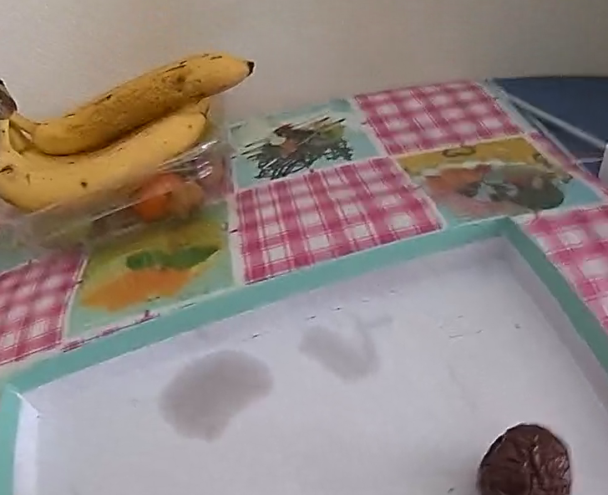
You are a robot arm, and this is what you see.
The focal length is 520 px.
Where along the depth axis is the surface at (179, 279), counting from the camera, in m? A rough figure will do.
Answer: 0.32
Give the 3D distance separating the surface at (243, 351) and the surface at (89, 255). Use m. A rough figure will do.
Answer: 0.18
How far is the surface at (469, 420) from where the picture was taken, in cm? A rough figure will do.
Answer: 21
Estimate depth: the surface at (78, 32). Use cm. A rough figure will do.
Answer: 42
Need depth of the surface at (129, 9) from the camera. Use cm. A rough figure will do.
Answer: 42
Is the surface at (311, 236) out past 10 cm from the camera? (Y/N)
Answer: Y.
